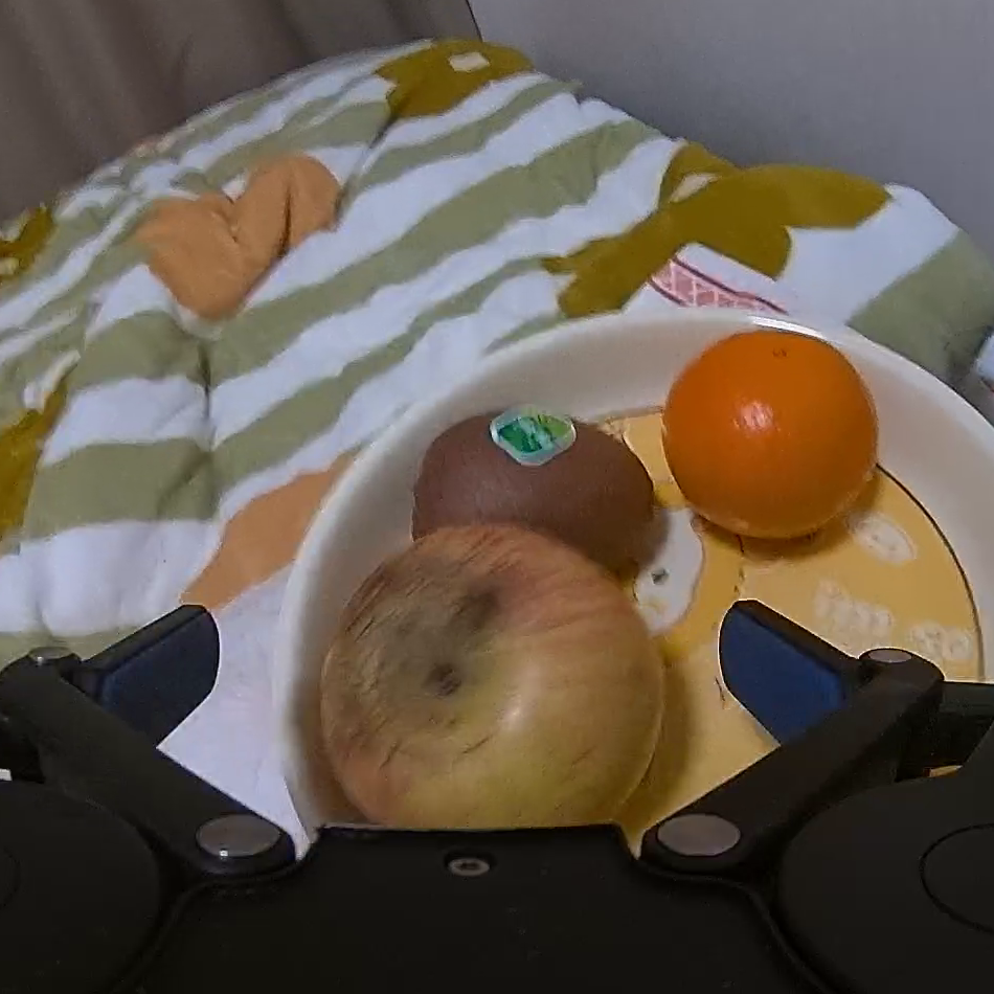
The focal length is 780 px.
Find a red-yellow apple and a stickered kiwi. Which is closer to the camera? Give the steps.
Red-yellow apple: pixel (493, 710), depth ≈ 13.4 cm
Stickered kiwi: pixel (535, 486), depth ≈ 19.1 cm
Compare the depths: 13.4 < 19.1
Answer: red-yellow apple
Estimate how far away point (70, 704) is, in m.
0.083
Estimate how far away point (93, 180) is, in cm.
96.7
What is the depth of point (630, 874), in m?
0.057
